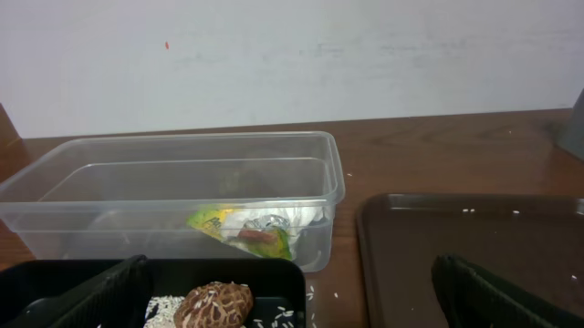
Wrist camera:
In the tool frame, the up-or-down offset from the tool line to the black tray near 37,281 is 14.3 cm down.
